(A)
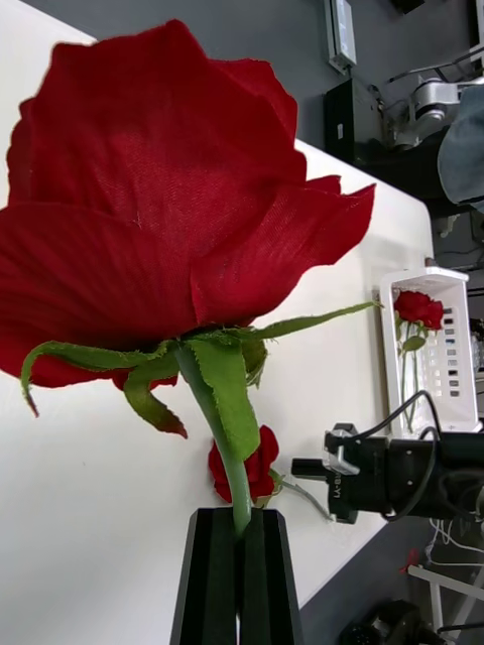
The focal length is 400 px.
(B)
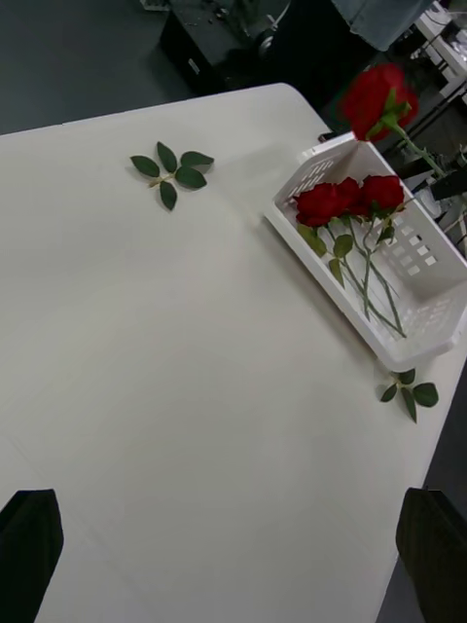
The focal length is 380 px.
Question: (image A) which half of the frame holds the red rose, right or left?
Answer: Right.

